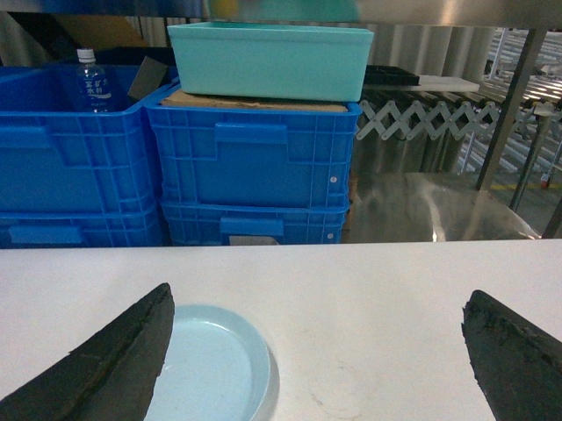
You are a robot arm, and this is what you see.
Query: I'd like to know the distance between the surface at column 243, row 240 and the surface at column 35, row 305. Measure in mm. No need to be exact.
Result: approx. 298 mm
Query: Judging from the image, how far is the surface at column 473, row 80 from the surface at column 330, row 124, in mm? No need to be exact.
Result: approx. 1731 mm
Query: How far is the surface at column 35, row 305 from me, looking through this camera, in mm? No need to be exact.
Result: approx. 444 mm
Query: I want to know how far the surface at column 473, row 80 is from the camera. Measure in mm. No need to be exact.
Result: approx. 1843 mm
